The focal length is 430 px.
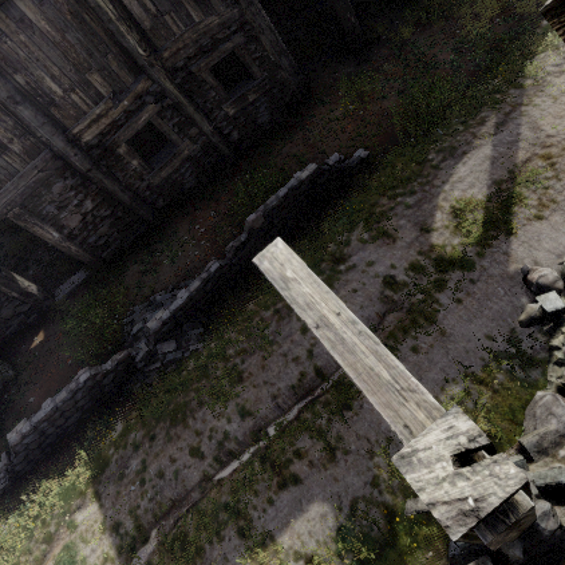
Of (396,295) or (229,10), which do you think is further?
(229,10)

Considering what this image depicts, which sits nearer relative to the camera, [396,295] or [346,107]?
[396,295]

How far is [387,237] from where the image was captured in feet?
25.0

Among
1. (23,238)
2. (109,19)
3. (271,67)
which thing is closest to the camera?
(109,19)

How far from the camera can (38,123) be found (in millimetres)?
8172

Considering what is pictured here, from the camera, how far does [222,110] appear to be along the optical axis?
10.0 meters

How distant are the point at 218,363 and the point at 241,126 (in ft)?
19.6

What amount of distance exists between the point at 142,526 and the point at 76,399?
2.55 meters

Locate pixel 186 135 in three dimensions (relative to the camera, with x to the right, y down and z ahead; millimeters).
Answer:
(-2210, -3433, 9882)

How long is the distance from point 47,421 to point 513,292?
8036 mm

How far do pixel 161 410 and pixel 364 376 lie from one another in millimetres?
6688

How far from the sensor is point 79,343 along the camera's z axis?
30.9 ft

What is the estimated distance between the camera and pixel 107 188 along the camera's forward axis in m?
9.51

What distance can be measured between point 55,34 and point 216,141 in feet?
12.2

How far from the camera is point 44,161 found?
28.4 ft

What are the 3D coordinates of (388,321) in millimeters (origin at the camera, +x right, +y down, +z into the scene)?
(1712, 612, 6831)

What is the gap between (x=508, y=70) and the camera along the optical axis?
28.3 ft

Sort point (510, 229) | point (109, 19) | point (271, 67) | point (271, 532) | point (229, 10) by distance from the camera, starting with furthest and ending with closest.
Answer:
point (271, 67), point (229, 10), point (109, 19), point (510, 229), point (271, 532)

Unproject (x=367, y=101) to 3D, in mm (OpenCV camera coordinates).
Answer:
(2047, -4367, 10004)

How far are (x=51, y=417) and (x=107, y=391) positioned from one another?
3.17 feet

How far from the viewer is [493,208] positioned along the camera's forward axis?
7031 millimetres

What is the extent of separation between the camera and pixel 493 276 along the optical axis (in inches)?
254

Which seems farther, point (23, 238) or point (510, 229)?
point (23, 238)
